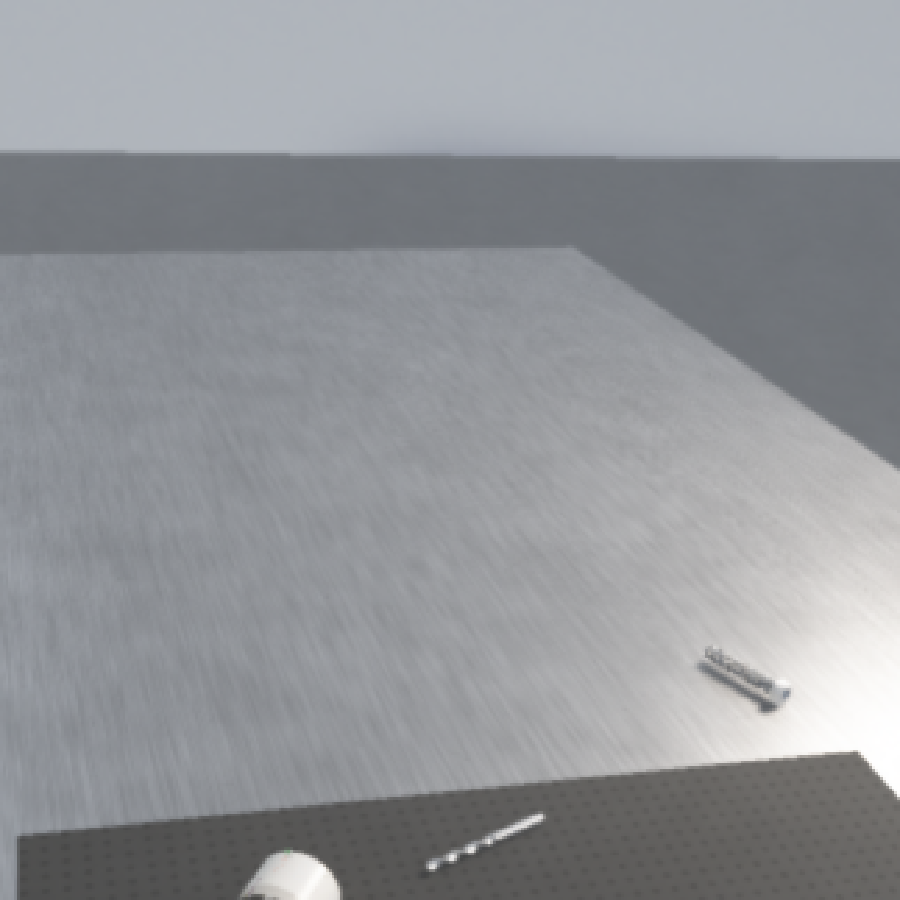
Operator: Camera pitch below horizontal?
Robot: 23°
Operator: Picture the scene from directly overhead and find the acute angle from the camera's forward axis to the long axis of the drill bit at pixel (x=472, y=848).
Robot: 50°
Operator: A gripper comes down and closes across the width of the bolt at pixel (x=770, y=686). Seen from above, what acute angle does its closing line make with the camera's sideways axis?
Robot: 42°
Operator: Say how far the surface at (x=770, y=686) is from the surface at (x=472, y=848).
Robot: 20.2 cm
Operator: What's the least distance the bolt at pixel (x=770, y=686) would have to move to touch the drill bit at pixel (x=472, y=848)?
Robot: 16.0 cm
